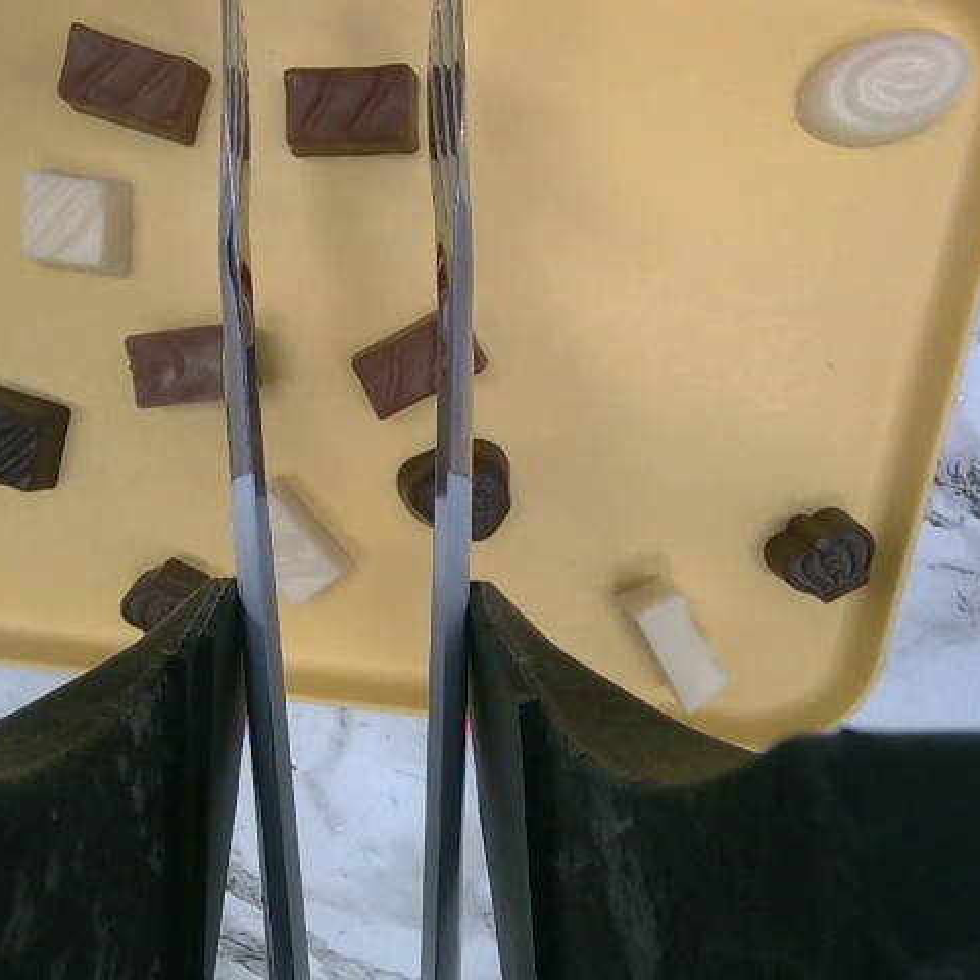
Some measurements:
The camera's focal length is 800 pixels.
The cream-white cube near column 78, row 219 measures 28 mm across.
The direct distance between the cream-white cube near column 78, row 219 and the yellow tray near column 727, row 305 works out to 182 mm.
The distance between the lens and the yellow tray is 226 mm.
